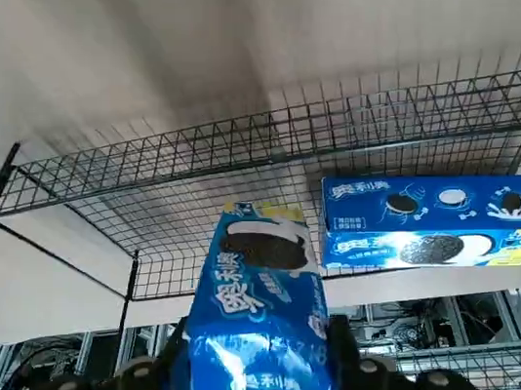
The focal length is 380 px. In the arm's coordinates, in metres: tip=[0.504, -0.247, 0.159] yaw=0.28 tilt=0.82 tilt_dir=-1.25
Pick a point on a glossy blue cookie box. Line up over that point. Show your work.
Glossy blue cookie box: at (439, 218)
Going straight down, the gripper lands at: (265, 233)
Error right in the picture ≈ 0.127 m
Error up in the picture ≈ -0.081 m (measured parallel to the ground, though from here the point appears above the landing spot)
Picture right, in the arm's axes = (cos(yaw), sin(yaw)) = (cos(0.28), sin(0.28)) = (0.961, 0.276)
Picture up, in the arm's axes = (-sin(yaw), cos(yaw)) = (-0.276, 0.961)
Move = error right · picture right + error up · picture up = 0.127 · (0.961, 0.276) + (-0.081) · (-0.276, 0.961) = (0.144, -0.043) m
New position = tip + move = (0.504, -0.247) + (0.144, -0.043) = (0.648, -0.290) m
Length of the move = √(0.144² + (-0.043)²) = 0.150 m
Lined up already (within 0.02 m)? 0.150 ≥ 0.02, so no
